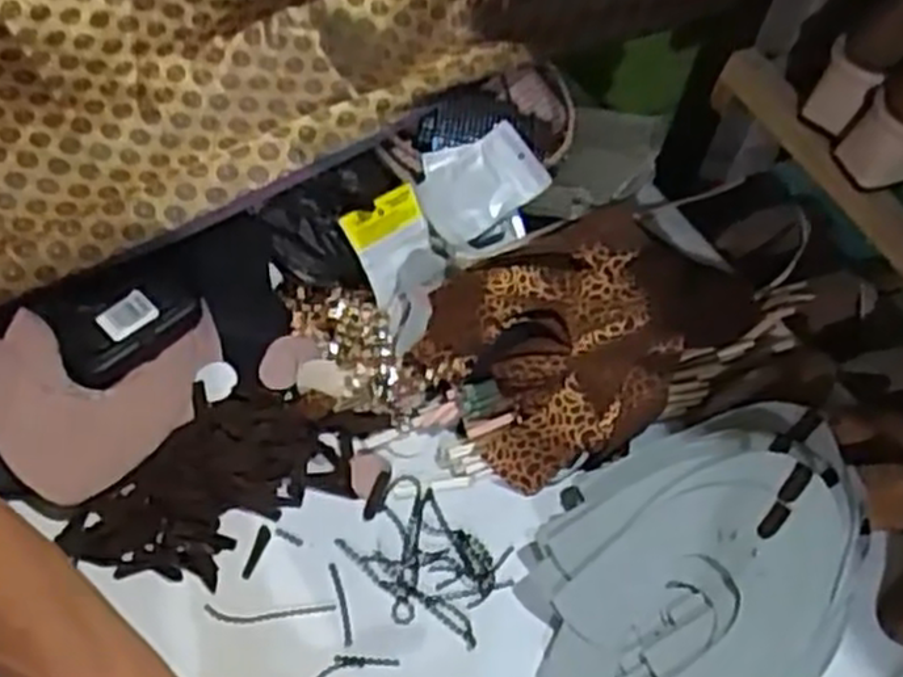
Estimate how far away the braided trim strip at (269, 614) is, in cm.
66.5
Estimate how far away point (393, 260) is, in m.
0.752
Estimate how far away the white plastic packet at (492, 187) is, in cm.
80.3
